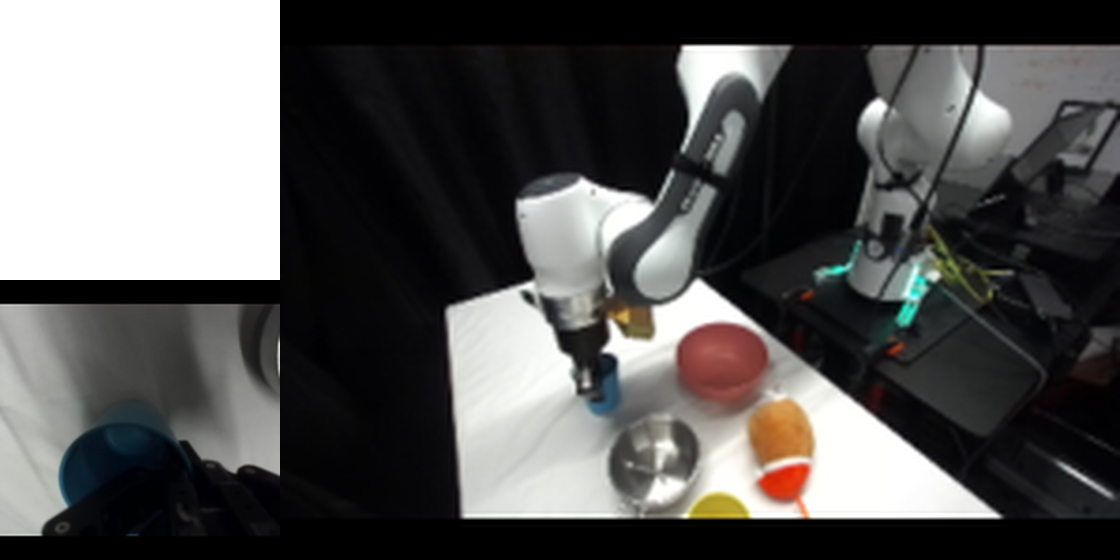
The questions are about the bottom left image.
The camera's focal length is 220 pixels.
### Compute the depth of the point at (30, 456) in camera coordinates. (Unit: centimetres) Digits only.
21.1

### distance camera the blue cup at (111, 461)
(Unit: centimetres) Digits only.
18.1

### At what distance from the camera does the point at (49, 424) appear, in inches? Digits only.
7.9

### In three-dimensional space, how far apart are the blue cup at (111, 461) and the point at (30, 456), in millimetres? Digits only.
86

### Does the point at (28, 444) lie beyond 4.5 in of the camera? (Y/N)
Y

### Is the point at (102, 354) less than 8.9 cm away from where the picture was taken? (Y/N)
N

